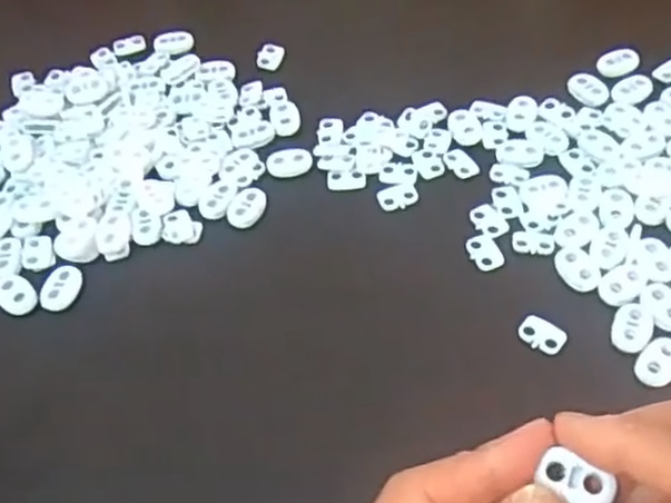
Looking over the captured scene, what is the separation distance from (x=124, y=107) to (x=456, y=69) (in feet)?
0.647

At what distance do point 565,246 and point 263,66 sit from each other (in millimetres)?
201

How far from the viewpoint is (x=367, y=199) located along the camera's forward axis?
14.88 inches

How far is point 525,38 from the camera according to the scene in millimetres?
479

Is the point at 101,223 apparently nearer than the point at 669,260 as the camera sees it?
No

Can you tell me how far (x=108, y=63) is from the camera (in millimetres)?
451

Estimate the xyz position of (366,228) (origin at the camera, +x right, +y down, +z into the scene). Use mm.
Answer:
(15, -11, 368)

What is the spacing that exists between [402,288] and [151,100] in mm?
181

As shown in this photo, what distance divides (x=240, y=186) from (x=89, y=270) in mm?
82

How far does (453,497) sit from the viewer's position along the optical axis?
8.16 inches

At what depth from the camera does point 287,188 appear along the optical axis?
385 millimetres

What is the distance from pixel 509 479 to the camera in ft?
0.696

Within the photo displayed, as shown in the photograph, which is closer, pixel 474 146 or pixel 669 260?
pixel 669 260

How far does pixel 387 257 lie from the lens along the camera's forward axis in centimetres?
35.7

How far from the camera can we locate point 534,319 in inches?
12.88

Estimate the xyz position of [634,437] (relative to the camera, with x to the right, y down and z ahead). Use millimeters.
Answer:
(78, 48, 201)

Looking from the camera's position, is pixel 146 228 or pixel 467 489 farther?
pixel 146 228

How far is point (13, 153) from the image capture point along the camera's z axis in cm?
40.8

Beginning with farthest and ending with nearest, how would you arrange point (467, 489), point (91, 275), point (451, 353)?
1. point (91, 275)
2. point (451, 353)
3. point (467, 489)

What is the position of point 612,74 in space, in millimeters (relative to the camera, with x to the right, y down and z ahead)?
(147, -94, 411)

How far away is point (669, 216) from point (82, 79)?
31.4 centimetres

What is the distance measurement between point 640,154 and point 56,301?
281 millimetres

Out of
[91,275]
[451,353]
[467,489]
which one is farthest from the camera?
[91,275]
